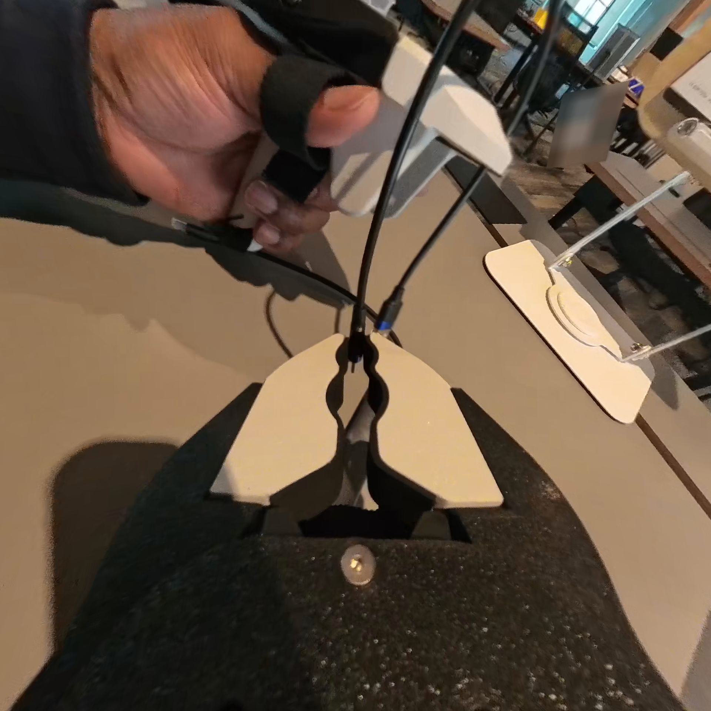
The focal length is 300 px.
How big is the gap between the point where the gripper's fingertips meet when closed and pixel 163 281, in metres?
0.13

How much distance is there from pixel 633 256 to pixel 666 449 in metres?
1.41

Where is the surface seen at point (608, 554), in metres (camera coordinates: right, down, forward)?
(0.179, 0.141, 0.212)

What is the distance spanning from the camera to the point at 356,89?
10.3 centimetres

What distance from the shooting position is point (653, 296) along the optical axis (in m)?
2.81

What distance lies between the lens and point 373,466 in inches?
2.87

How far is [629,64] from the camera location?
12.735 feet

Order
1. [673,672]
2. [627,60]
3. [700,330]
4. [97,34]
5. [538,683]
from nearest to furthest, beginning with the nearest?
1. [538,683]
2. [97,34]
3. [673,672]
4. [700,330]
5. [627,60]

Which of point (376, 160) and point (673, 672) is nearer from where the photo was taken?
point (376, 160)

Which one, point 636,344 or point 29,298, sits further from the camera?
point 636,344

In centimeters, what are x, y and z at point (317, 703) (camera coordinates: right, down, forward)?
(-0.5, 4.3, 3.7)

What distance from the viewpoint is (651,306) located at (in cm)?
268.6

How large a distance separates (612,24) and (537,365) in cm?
747.3

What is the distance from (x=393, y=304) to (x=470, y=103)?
81 mm

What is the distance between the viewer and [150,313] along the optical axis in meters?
0.17

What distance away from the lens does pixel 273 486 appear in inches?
2.57

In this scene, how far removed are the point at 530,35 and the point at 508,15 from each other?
113.6cm

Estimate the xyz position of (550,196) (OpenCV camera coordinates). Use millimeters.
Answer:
(2008, -1634, 3072)

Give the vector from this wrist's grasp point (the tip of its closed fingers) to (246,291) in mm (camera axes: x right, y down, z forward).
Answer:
(-73, -35, 54)

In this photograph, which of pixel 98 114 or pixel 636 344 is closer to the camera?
pixel 98 114

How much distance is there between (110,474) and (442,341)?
0.23 meters

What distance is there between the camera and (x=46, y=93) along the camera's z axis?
0.382 feet

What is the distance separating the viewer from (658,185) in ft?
4.96

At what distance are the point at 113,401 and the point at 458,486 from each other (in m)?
0.16

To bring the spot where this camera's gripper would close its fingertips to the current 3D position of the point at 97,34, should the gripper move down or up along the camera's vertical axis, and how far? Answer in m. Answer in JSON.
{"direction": "up", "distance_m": 0.114}

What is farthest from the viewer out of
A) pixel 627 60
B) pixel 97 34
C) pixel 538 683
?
pixel 627 60

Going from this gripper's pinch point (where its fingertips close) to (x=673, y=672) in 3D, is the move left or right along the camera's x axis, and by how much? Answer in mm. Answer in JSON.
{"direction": "right", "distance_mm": 199}
